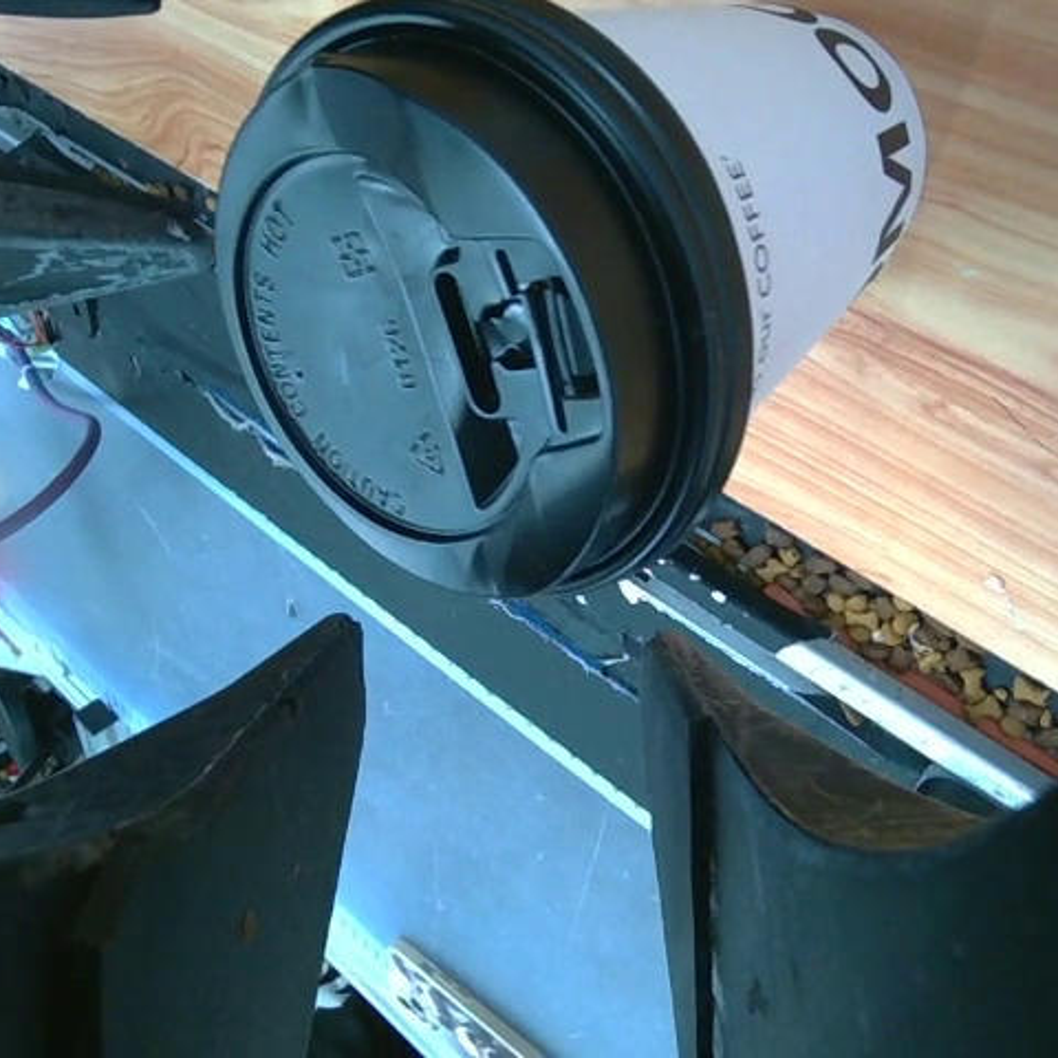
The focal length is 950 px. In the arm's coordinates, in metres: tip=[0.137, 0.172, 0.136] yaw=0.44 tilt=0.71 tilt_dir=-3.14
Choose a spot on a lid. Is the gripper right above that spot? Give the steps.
Lid: at (497, 369)
Going straight down, the gripper lands at: (833, 368)
Error right in the image ≈ 0.001 m
Error up in the image ≈ 0.046 m
Image right, in the arm's axes = (cos(yaw), sin(yaw)) = (cos(0.44), sin(0.44)) = (0.905, 0.426)
Image up, in the arm's axes = (-sin(yaw), cos(yaw)) = (-0.426, 0.905)
Move = error right × image right + error up × image up = 0.001 × (0.905, 0.426) + 0.046 × (-0.426, 0.905) = (-0.019, 0.042) m
New position = tip + move = (0.137, 0.172) + (-0.019, 0.042) = (0.118, 0.214) m
Length of the move = √((-0.019)² + 0.042²) = 0.046 m
Lined up (within 0.02 m)? 0.046 ≥ 0.02, so no
